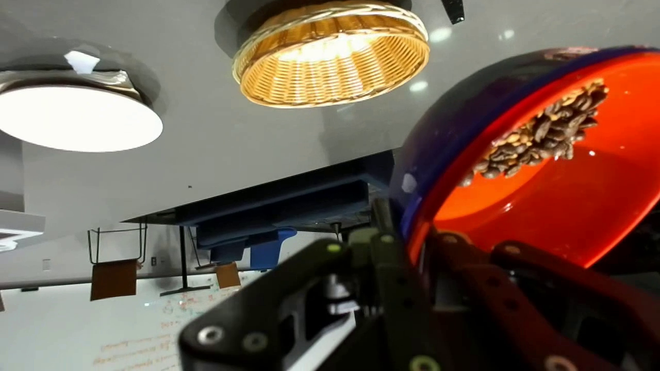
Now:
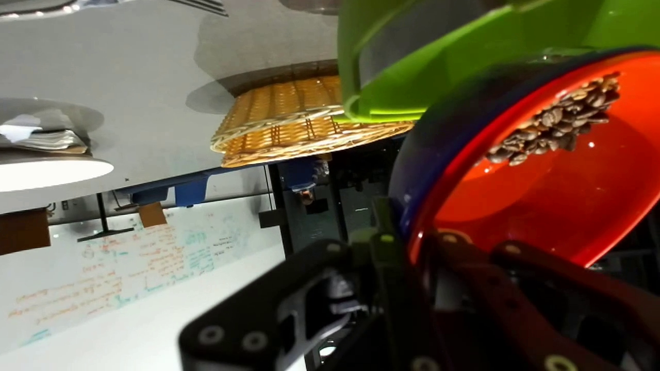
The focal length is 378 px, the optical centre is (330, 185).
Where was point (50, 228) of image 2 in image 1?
[138, 280]
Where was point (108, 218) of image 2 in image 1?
[189, 276]
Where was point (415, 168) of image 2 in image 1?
moved
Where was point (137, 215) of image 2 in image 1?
[214, 276]
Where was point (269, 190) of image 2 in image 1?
hidden
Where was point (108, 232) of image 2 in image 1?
[187, 288]
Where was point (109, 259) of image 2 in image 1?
[185, 317]
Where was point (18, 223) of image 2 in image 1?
[112, 271]
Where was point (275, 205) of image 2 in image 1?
hidden
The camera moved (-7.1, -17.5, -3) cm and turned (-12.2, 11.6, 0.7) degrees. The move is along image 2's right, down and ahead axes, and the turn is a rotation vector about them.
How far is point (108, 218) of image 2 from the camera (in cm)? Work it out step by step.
Same point in image 1: (189, 276)
Lens distortion: small
With the camera's turn undone = (189, 276) rotated by (12.2, -11.6, -0.7) degrees = (100, 201)
Disparity in y = 201 - 218 = -17 px
Pixels from centre = 201 - 185 = 16 px
Depth = (focal length · move down - pixels from centre · move ahead) / disparity = (378 · (-17.5) - 16 · (-3)) / (-17) = (-6615 - (-48)) / (-17) = -6567 / (-17) = 386.3 cm
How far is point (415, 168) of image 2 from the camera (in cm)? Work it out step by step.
Same point in image 1: it moved, so can't triangulate
Depth ≈ 13.5 cm
